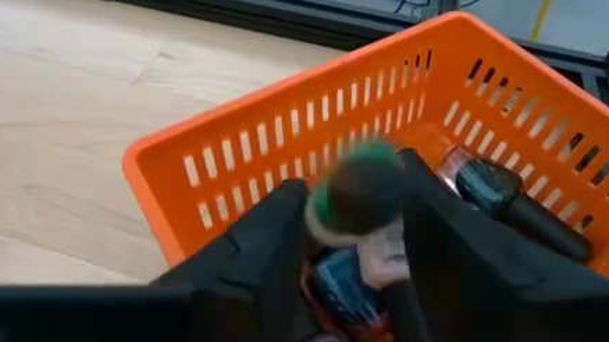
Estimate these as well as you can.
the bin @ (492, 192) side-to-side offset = Right: 6.3 centimetres.
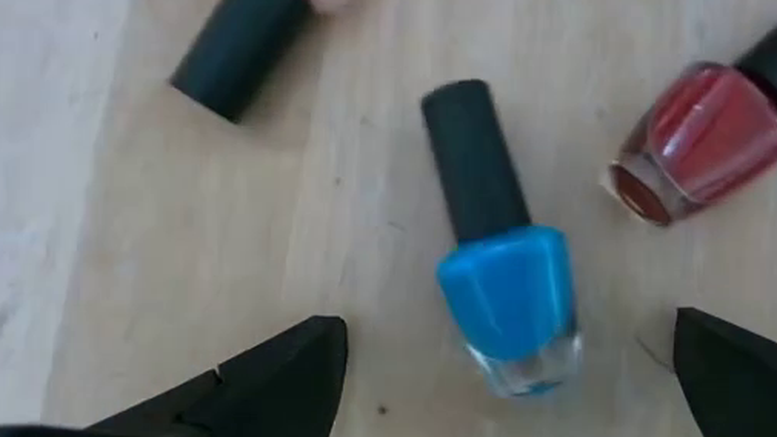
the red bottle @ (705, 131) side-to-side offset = Right: 3.7 centimetres.
